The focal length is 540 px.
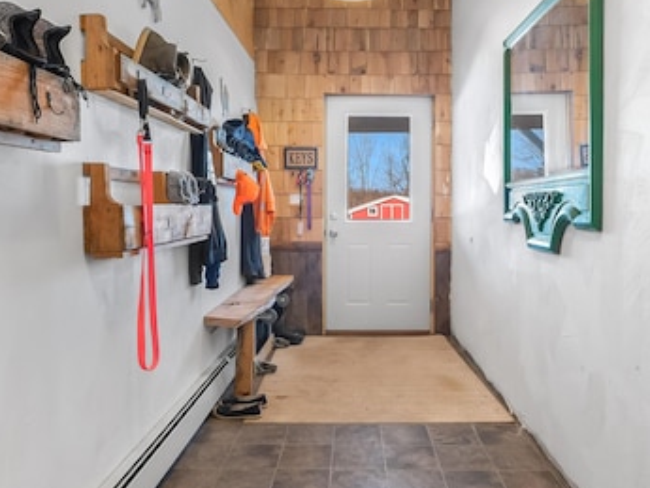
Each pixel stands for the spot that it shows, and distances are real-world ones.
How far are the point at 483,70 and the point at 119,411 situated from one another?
9.14 feet

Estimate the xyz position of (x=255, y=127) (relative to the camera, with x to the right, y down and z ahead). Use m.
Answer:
(-0.45, -0.80, 3.71)

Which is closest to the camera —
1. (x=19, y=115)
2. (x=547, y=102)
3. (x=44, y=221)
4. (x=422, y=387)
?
(x=19, y=115)

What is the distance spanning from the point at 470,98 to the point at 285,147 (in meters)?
1.62

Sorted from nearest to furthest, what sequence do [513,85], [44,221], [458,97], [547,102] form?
[44,221], [547,102], [513,85], [458,97]

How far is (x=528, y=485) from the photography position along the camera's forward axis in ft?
6.87

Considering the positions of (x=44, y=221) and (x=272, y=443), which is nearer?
(x=44, y=221)

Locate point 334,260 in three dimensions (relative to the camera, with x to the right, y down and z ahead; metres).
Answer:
(0.10, 0.14, 4.66)

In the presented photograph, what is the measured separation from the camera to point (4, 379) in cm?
135

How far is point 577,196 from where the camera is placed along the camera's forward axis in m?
1.89

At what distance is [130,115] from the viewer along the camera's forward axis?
208 centimetres

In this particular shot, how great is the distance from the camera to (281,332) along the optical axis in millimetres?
4427

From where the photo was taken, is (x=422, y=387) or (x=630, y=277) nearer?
(x=630, y=277)

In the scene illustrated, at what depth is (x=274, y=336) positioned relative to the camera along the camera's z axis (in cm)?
439

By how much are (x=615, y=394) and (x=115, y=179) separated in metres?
1.76

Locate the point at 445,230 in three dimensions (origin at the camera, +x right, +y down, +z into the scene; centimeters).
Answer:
(105, -12, 453)

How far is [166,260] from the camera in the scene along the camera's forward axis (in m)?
2.46

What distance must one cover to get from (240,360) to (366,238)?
1847mm

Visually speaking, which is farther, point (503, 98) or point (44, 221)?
point (503, 98)

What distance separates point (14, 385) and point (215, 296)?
1839 millimetres

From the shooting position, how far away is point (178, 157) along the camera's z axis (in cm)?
267

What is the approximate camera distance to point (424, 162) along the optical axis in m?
4.56

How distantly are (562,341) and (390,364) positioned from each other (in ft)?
5.95
